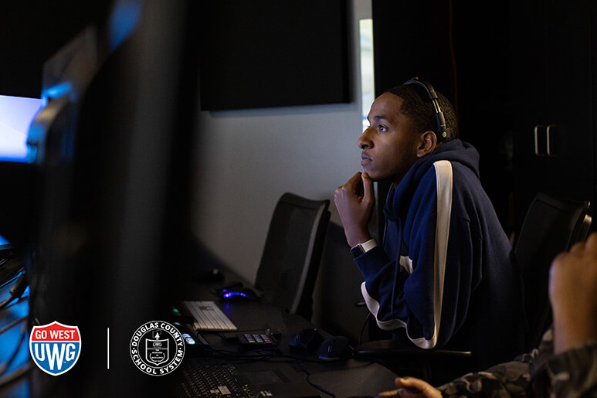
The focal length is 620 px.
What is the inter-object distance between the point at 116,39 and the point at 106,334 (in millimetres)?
244

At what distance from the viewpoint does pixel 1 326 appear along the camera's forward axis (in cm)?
66

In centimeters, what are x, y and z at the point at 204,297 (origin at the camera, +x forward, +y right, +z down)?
(192, -29, 30)

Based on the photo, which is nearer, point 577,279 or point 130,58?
point 130,58

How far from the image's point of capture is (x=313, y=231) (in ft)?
6.22

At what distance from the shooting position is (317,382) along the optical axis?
1141 mm

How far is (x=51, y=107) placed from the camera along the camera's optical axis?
563 mm

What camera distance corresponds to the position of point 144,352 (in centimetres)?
57

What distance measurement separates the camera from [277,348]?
135cm

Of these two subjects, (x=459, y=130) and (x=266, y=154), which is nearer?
(x=266, y=154)

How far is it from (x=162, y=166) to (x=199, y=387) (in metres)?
0.70

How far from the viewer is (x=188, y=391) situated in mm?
1034

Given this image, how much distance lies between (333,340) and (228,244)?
1.14 metres

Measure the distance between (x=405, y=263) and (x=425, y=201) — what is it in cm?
14

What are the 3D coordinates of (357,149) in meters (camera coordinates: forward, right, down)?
(2.17, 0.21, -0.17)

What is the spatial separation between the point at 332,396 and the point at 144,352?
1.85 ft

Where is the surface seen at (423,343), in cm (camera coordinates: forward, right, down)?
(124, 25, 29)

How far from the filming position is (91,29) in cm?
54

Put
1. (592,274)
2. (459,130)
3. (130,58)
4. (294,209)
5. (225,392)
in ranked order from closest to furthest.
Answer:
(130,58)
(592,274)
(225,392)
(294,209)
(459,130)

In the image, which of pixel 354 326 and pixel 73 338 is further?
pixel 354 326

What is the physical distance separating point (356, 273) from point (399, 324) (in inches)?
35.9

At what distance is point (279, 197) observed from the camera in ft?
7.76

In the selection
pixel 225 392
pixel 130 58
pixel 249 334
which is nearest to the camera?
pixel 130 58
